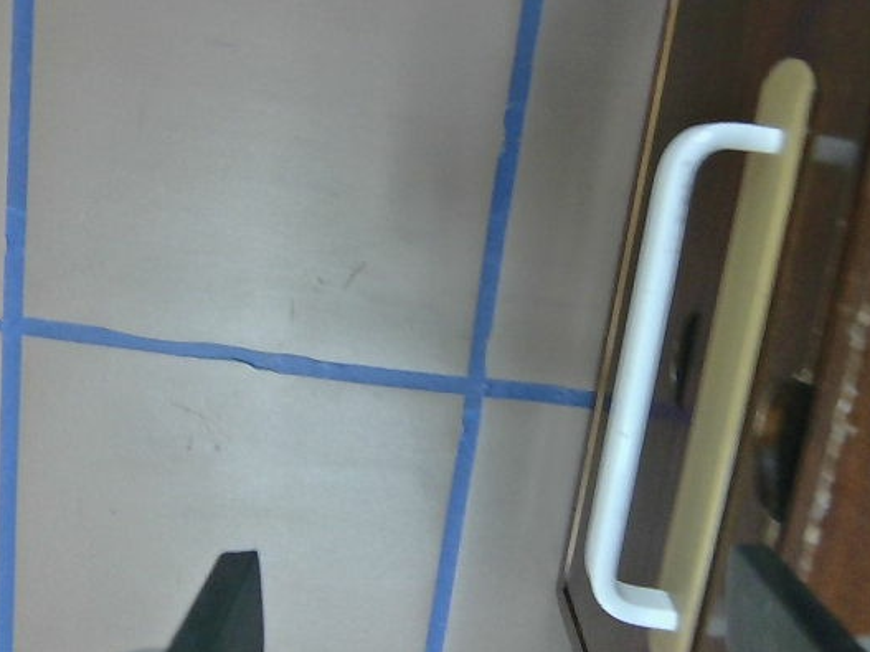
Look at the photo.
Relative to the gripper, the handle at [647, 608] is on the right.
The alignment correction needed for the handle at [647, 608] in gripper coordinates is 59 mm to the right and 59 mm down.
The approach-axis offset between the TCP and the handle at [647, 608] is 90 mm.
